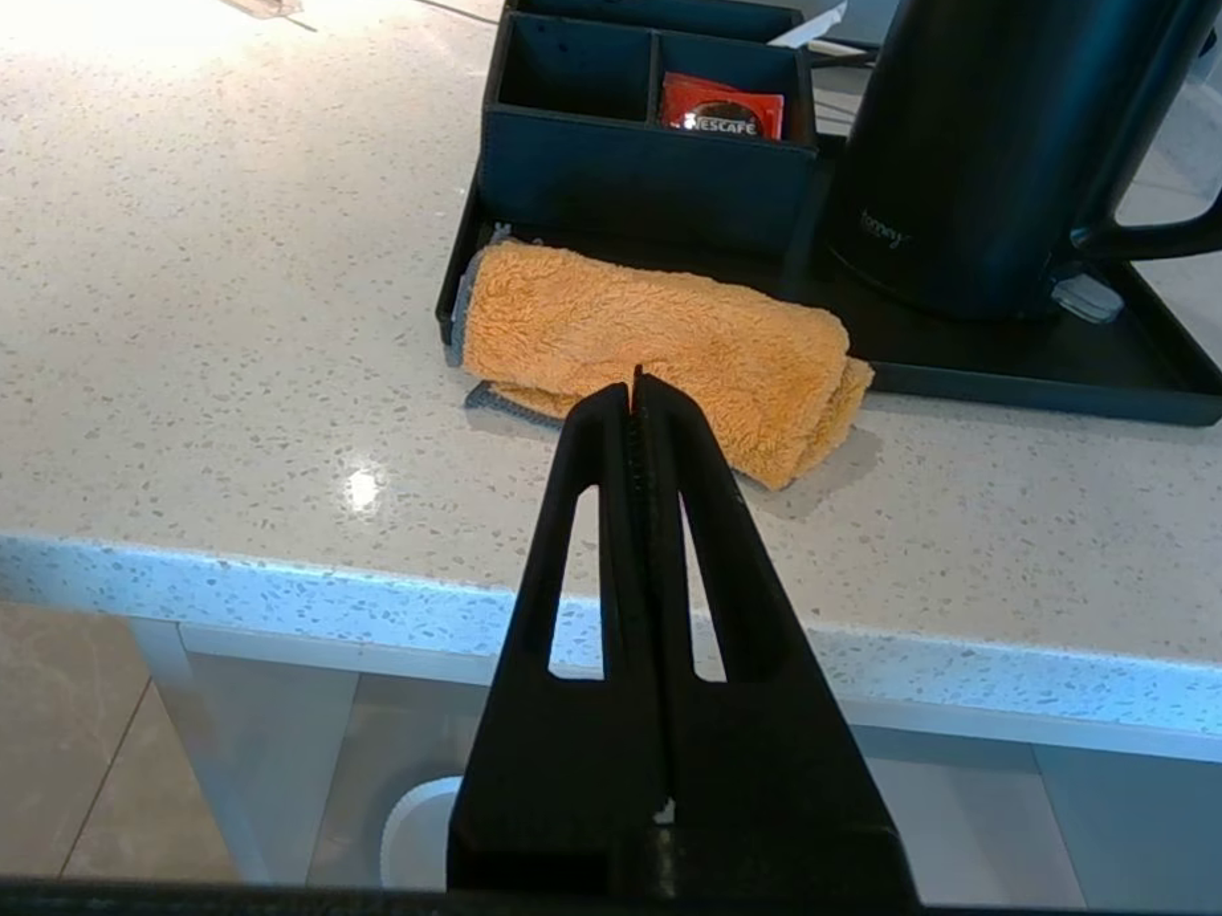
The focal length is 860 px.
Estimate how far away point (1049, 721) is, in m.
0.31
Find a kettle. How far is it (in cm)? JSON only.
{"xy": [1039, 49], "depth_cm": 33.9}
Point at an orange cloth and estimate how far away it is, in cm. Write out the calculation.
Pixel: (574, 317)
Edges: (471, 293), (853, 417)
Span in pixels = sqrt((853 - 471)^2 + (417 - 293)^2) = 402 px
Physical span: about 15.2 cm
Distance from the camera = focal length * physical span / span in pixels = 860 * 15.2 / 402 = 32.5 cm
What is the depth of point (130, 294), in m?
0.37
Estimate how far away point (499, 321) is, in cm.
31.5
